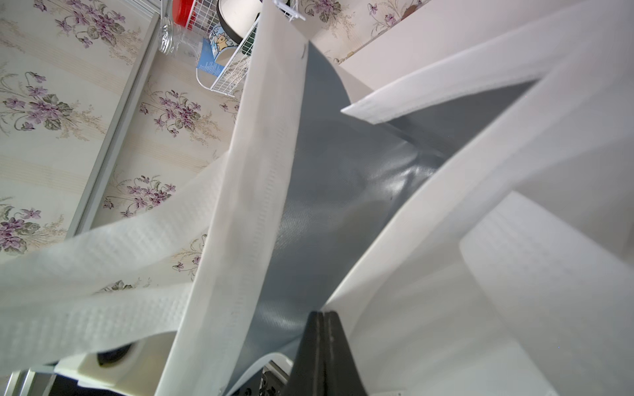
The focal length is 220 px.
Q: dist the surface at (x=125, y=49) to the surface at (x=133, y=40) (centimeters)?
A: 3.1cm.
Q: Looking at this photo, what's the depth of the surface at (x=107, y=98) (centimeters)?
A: 51.2cm.
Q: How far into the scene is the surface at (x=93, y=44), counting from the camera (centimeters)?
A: 50.2cm.
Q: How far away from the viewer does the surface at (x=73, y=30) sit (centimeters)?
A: 48.1cm.
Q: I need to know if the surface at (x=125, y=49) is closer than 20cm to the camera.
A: Nope.
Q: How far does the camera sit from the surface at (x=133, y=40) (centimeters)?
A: 54.9cm.
